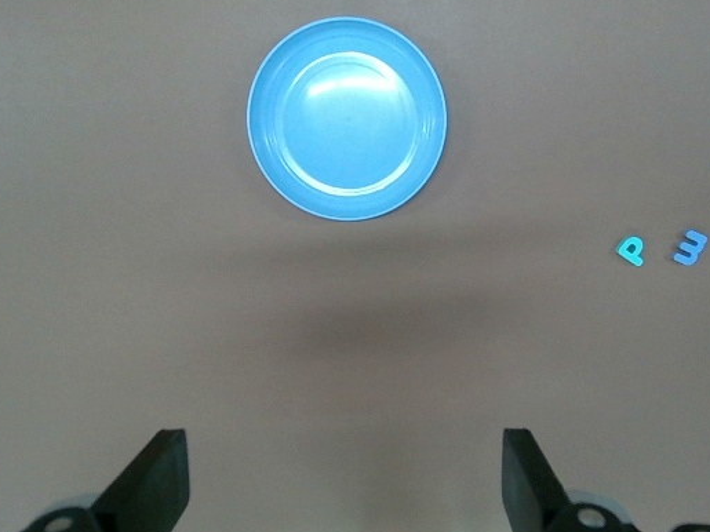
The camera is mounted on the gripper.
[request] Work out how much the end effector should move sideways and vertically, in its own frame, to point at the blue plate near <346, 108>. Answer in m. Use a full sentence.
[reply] The gripper should go 0.025 meters to the left and 0.161 meters up.
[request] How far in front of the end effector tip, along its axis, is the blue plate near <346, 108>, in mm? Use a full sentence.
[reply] The fingertips would draw even with the blue plate near <346, 108> after a forward move of 394 millimeters.
